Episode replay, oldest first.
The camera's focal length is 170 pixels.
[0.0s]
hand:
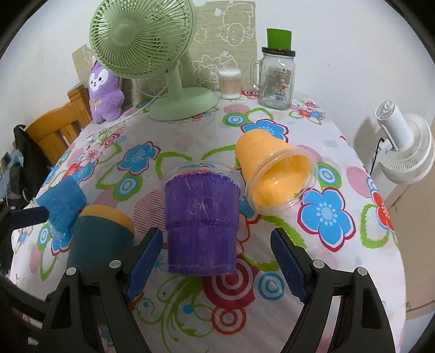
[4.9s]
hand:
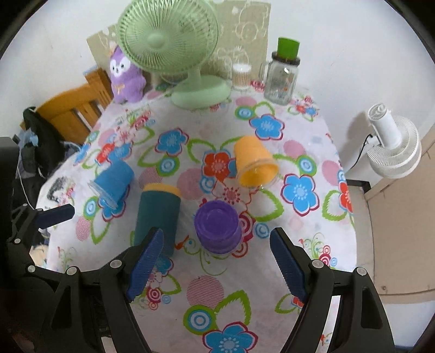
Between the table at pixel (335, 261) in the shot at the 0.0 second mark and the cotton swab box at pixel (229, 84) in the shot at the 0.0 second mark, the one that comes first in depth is the table.
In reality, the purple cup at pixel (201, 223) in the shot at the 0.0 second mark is 5.5 centimetres wide.
